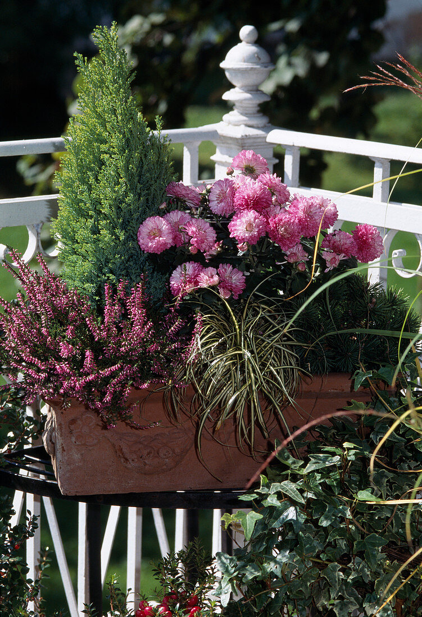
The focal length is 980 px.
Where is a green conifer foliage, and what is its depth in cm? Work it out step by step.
Location: (109, 179)
Endpoints: (101, 302), (114, 23)
Span in the image = √((114 - 101)² + (302 - 23)²) = 279 px
Actual span ≈ 41.7 cm
Distance = focal length · actual span / span in the image = 980 · 41.7 / 279 = 146.5 cm
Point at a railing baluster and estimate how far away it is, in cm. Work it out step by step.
Location: (382, 197)
Endpoints: (381, 159), (382, 285)
Span in the image = √((382 - 381)² + (285 - 159)²) = 126 px
Actual span ≈ 22.6 cm
Distance = focal length · actual span / span in the image = 980 · 22.6 / 126 = 175.8 cm
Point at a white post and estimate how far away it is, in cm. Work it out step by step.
Location: (244, 104)
Endpoints: (225, 176), (250, 26)
Span in the image = √((250 - 225)² + (176 - 26)²) = 152 px
Actual span ≈ 30.3 cm
Distance = focal length · actual span / span in the image = 980 · 30.3 / 152 = 195.4 cm
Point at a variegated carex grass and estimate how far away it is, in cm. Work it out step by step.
Location: (240, 370)
Endpoints: (199, 455), (264, 302)
Span in the image = √((264 - 199)² + (455 - 302)²) = 166 px
Actual span ≈ 24.2 cm
Distance = focal length · actual span / span in the image = 980 · 24.2 / 166 = 142.9 cm
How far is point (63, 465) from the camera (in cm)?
141.6
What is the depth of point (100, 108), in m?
1.45
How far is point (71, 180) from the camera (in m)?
1.47
